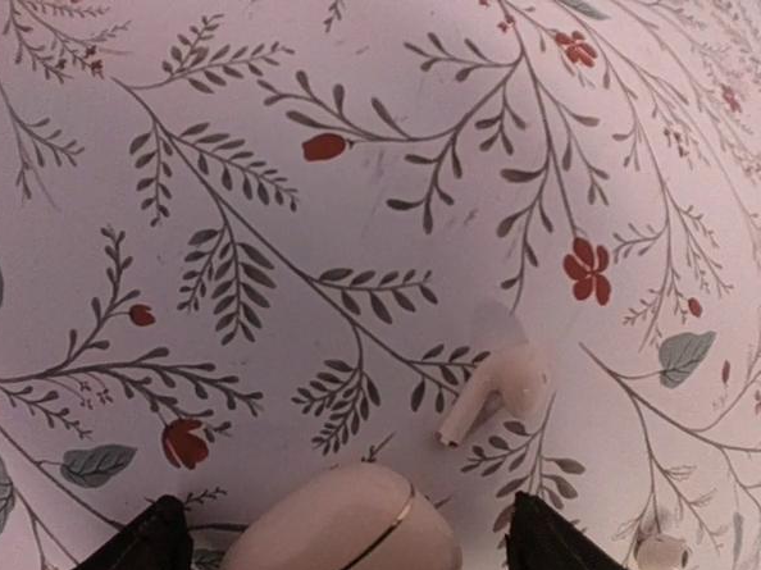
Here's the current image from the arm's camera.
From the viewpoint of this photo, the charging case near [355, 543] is 8 centimeters away.
